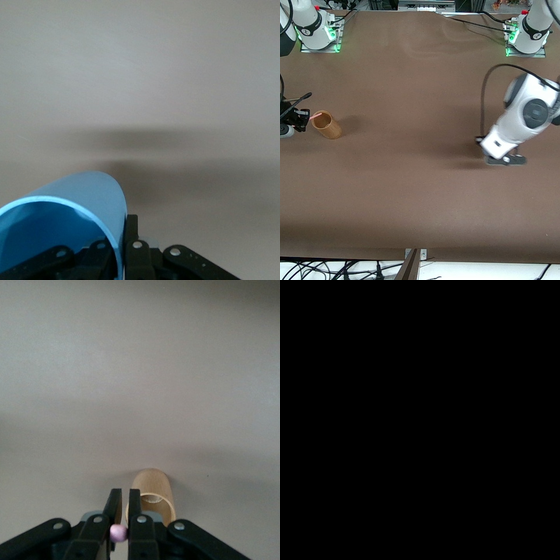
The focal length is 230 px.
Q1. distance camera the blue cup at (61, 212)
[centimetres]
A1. 19.9

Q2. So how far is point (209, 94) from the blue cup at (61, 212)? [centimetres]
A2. 23.7

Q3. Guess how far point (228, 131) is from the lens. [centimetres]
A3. 32.5

